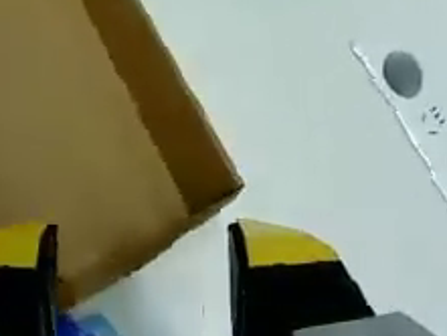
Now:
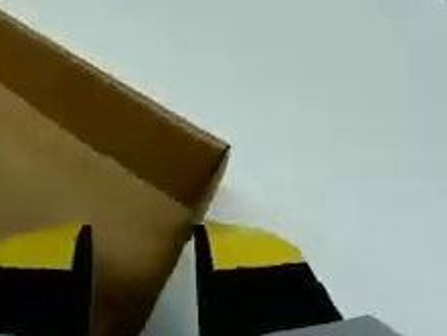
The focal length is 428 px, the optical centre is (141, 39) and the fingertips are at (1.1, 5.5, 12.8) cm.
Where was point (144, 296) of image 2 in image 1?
[133, 260]
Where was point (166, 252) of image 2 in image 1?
[163, 237]
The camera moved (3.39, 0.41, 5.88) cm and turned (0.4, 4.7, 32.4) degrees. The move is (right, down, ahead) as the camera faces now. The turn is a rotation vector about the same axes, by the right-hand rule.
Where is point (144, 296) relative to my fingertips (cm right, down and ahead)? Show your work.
Match in image 1: (133, 260)
Lens distortion: too large to triangulate
Estimated depth ≈ 13.7 cm
Right of the camera ≈ 0.1 cm
Down from the camera ≈ 9.5 cm
Offset = (right, down, depth) − fingertips = (0.1, 9.5, 13.7) − (1.1, 5.5, 12.8) = (-1.0, 4.0, 0.9) cm
Between the fingers? no
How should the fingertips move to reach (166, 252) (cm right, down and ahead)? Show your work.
Match in image 1: (163, 237)
Lens distortion: too large to triangulate
Estimated depth ≈ 15.2 cm
Right of the camera ≈ 1.0 cm
Down from the camera ≈ 8.3 cm
Offset = (right, down, depth) − fingertips = (1.0, 8.3, 15.2) − (1.1, 5.5, 12.8) = (-0.1, 2.8, 2.4) cm
Between the fingers? no
